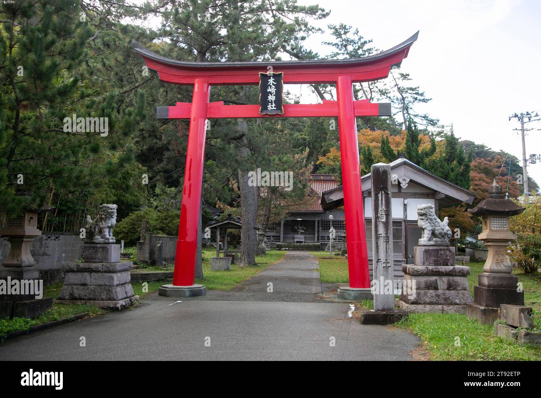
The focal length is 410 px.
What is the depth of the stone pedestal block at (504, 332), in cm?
575.8
